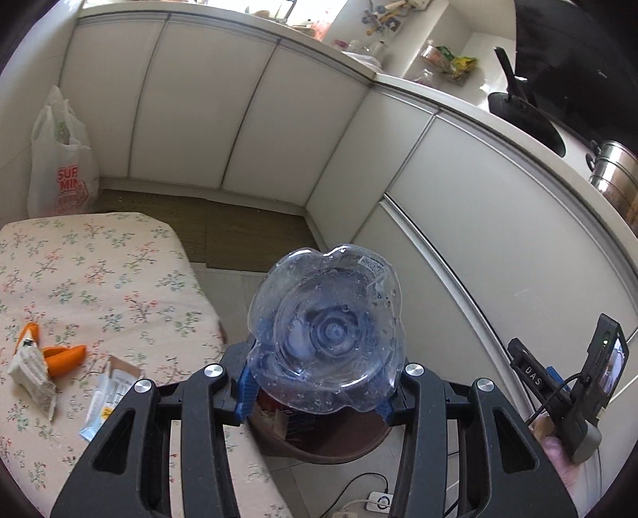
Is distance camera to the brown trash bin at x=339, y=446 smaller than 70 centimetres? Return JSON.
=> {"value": true}
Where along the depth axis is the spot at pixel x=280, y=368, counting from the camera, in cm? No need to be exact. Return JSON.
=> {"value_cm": 8}
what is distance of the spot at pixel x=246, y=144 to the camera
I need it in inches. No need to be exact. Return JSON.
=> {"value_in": 32}
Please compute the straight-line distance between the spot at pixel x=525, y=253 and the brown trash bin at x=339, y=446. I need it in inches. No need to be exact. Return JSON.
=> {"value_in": 20}
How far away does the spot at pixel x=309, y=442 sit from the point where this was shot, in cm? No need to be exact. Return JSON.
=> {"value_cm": 44}
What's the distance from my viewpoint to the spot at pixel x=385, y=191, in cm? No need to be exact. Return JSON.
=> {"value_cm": 71}
